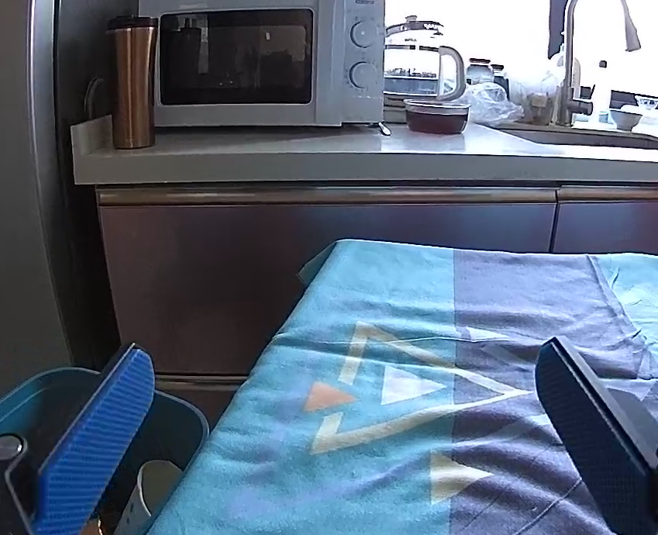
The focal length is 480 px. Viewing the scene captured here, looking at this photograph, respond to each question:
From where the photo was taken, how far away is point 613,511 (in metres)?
0.068

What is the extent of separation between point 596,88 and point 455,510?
1396 mm

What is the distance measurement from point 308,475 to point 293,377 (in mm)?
90

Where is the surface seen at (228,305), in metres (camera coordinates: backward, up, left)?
(-0.726, -0.060, 0.155)

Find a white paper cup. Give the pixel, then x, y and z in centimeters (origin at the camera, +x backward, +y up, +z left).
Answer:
(145, 495), at (-32.2, -18.0, 14.2)

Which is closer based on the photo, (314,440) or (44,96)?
(314,440)

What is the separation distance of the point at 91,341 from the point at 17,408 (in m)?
0.388

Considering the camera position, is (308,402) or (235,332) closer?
(308,402)

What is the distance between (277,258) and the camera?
0.702 m

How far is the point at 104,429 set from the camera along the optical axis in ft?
0.292

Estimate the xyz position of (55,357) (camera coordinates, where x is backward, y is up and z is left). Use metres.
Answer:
(-0.635, -0.147, 0.415)

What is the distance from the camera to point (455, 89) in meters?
1.027

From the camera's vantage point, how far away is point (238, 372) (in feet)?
2.549

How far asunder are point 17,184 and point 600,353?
2.231 ft

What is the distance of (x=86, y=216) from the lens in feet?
2.257

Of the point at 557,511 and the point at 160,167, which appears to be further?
the point at 160,167

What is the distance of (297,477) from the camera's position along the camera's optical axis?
234 millimetres

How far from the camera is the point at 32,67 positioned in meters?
0.480
